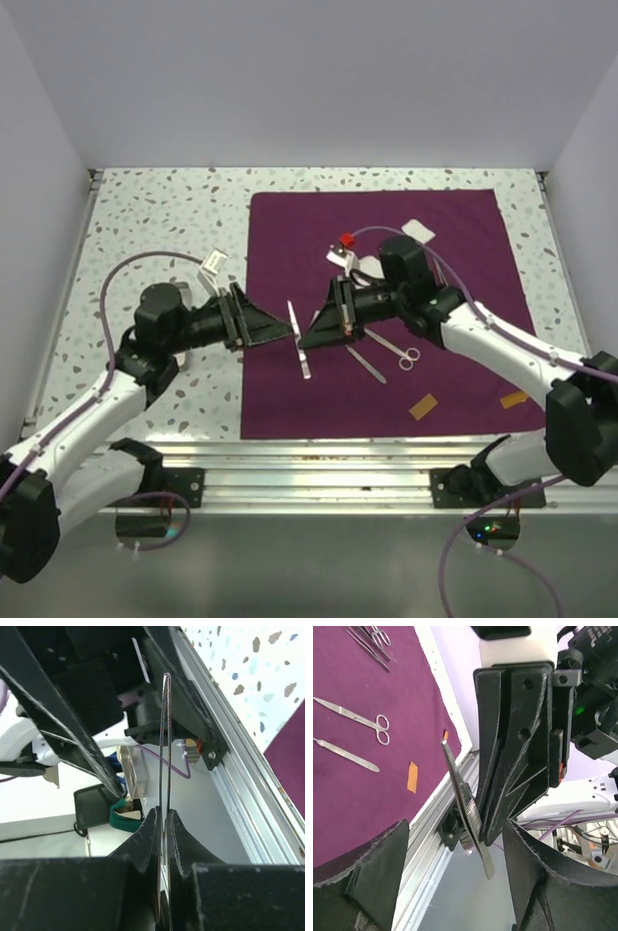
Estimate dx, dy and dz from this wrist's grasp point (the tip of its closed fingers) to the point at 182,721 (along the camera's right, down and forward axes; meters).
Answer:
(0.013, -0.059, 0.020)

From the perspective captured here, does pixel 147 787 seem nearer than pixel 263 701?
No

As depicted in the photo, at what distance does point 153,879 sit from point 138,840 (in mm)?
44

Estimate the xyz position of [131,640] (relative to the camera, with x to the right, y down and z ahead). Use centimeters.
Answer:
(-1.4, -9.6, 17.5)

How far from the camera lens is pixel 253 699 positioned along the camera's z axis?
0.360 meters

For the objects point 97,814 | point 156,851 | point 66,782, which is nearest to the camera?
point 156,851

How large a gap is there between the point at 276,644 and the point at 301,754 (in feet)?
0.478

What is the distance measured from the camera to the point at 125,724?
0.445 meters

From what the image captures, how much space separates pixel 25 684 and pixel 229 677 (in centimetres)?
35.6

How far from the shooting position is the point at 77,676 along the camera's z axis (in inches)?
6.55

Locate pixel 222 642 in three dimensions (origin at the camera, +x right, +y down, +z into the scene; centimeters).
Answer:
(11.9, -23.0, 41.7)

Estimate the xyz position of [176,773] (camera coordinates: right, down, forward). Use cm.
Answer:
(6.3, -1.2, 65.3)

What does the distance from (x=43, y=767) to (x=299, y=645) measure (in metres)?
0.454

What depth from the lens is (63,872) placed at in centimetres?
3.3

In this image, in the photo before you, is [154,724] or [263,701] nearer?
[263,701]

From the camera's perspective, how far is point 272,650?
1.039ft

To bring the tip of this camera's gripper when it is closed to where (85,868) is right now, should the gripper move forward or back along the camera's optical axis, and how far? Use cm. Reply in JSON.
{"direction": "back", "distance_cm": 11.5}

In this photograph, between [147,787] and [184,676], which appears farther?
[147,787]

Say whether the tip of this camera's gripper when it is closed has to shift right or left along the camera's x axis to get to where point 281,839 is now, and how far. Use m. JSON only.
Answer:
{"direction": "right", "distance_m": 0.169}

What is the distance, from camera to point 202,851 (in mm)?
82

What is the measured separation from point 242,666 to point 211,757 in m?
0.159

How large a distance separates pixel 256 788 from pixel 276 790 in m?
0.040

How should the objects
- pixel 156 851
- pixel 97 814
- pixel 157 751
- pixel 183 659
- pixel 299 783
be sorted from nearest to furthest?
pixel 156 851 → pixel 299 783 → pixel 183 659 → pixel 157 751 → pixel 97 814

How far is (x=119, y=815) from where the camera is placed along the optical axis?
7.192 feet

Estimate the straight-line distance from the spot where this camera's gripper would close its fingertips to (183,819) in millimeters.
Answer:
504

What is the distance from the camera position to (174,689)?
0.503ft

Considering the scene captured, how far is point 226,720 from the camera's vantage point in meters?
0.424
